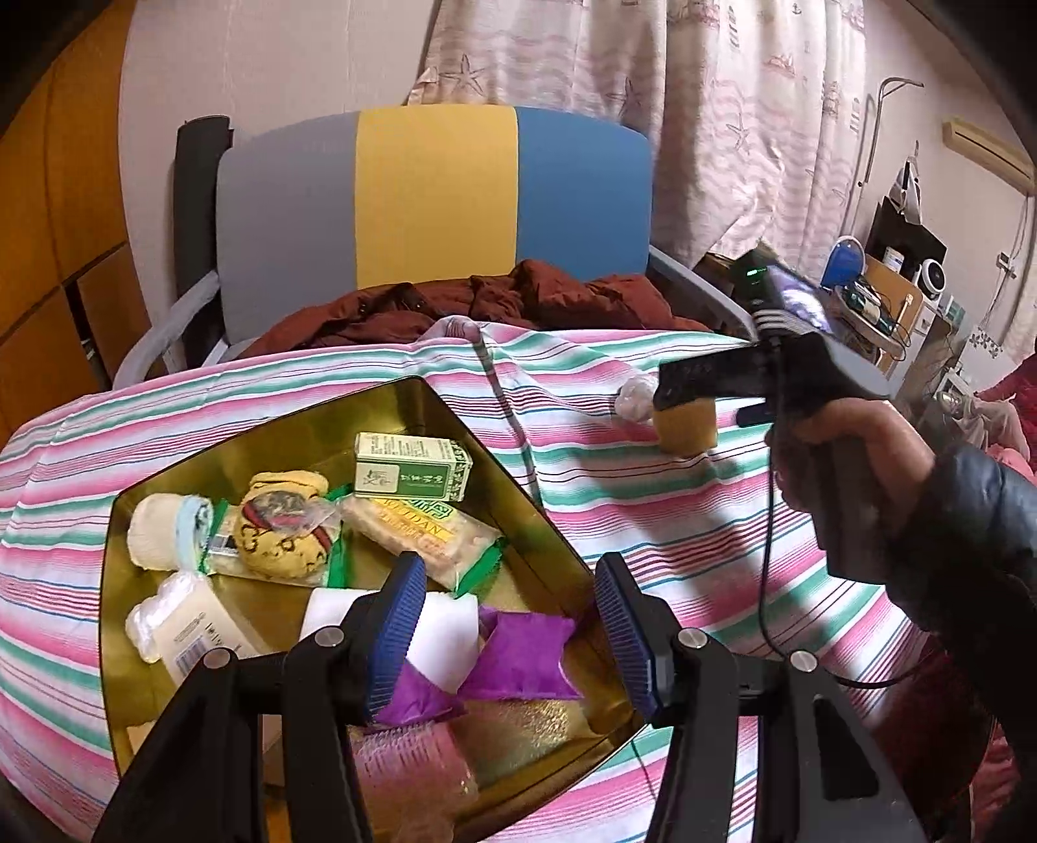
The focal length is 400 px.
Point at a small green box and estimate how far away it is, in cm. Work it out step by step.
Location: (394, 466)
Opposite edges: (356, 464), (470, 470)
Size in the image = √((470 − 356)² + (470 − 464)²) = 114 px
True size ≈ 7.0 cm
Distance = focal length × true size ÷ size in the image = 400 × 7.0 ÷ 114 = 24.6 cm
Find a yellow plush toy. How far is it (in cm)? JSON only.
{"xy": [275, 496], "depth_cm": 18.6}
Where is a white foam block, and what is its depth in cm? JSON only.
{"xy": [444, 645], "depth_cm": 17.8}
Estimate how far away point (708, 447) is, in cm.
32.8
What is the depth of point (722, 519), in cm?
28.7
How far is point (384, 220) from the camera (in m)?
0.76
